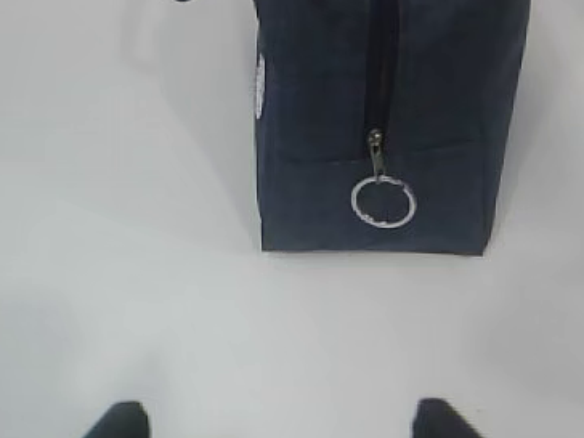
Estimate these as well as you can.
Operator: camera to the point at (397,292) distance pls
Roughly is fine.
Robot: ~40 cm
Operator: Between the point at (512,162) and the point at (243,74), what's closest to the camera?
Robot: the point at (512,162)
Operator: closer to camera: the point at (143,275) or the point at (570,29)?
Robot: the point at (143,275)
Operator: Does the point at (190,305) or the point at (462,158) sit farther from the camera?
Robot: the point at (190,305)
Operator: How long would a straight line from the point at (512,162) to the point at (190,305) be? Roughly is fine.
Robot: ~19 cm
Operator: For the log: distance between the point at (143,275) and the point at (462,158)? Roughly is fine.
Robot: ~18 cm
